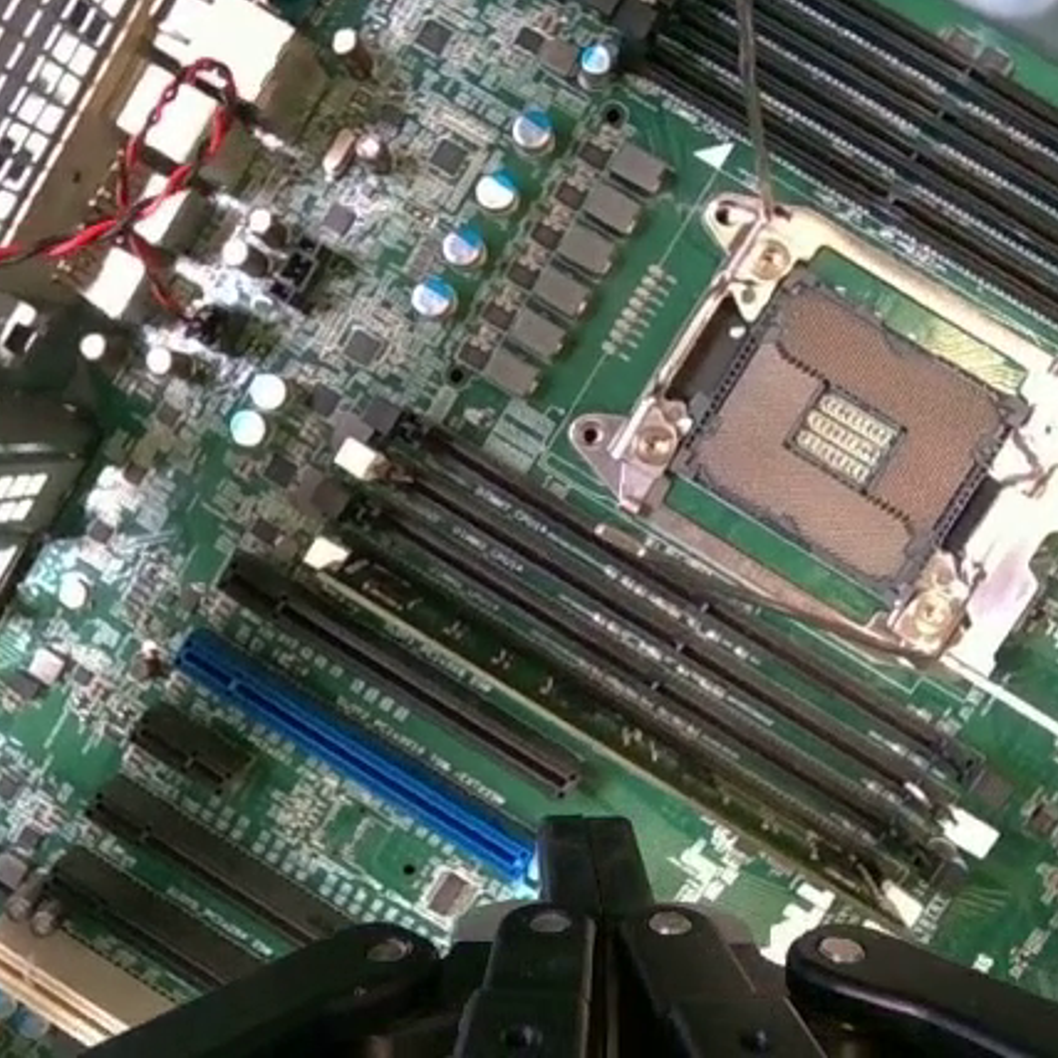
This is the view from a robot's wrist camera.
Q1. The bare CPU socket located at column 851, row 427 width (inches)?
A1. Edge to edge, the bare CPU socket located at column 851, row 427 spans 2.3 inches.

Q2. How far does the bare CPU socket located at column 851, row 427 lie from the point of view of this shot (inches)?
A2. The camera depth at the bare CPU socket located at column 851, row 427 is 8.4 inches.

